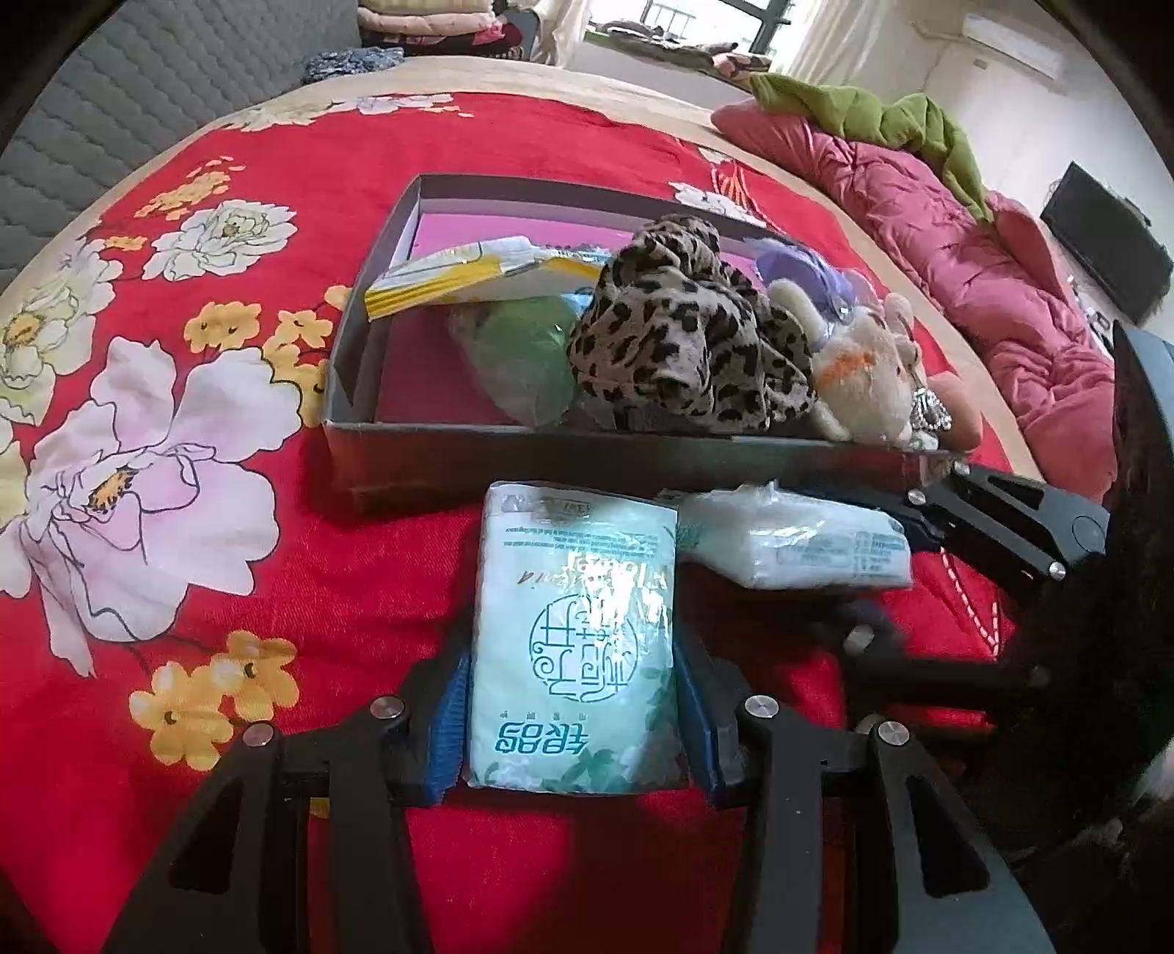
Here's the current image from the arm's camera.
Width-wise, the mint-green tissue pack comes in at 1.8 in.
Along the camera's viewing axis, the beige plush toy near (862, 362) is 5.4 in out.
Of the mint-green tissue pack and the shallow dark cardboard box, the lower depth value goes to the mint-green tissue pack.
